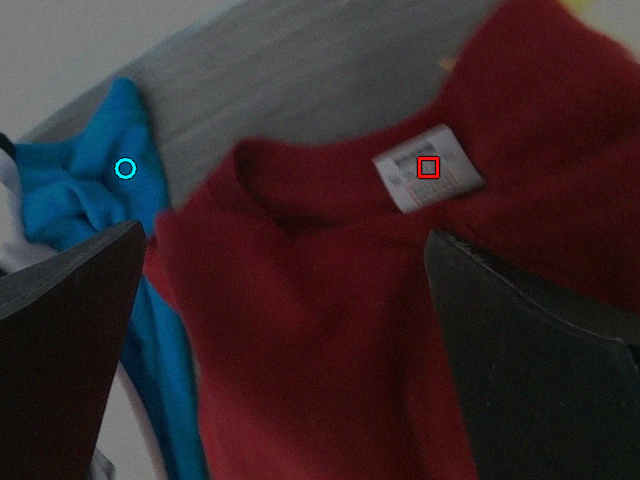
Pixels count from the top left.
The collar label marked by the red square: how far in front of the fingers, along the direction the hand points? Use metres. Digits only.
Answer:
0.009
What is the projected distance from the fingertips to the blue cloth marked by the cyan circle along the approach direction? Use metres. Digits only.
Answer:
0.059
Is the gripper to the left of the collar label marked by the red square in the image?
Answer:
Yes.
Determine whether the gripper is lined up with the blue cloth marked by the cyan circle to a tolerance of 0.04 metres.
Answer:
No.
